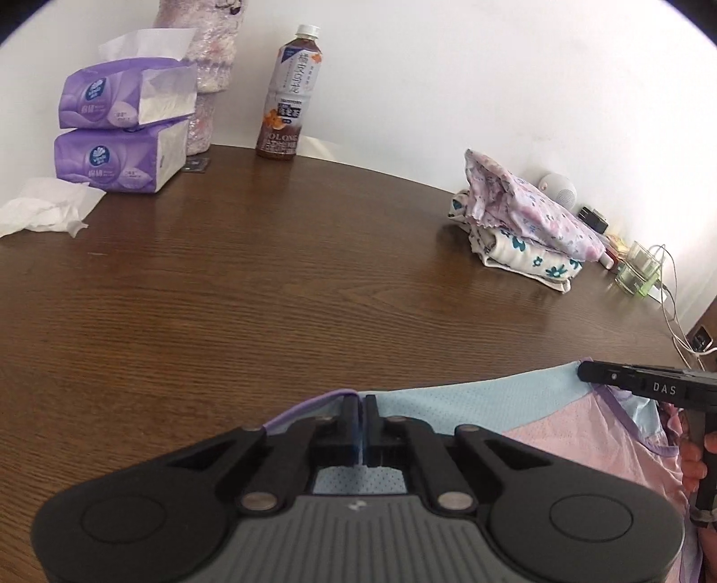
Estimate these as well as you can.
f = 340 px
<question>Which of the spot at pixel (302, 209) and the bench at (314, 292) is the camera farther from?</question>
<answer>the spot at pixel (302, 209)</answer>
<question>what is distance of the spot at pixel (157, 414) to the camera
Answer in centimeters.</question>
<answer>about 13.7 cm</answer>
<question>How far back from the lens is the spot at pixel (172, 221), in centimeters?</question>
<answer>about 25.4 cm</answer>
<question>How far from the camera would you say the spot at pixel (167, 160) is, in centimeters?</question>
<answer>about 27.9 cm</answer>
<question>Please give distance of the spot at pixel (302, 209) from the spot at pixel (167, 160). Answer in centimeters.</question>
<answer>about 16.1 cm</answer>
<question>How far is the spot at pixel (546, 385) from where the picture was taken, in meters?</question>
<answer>about 0.231 m</answer>
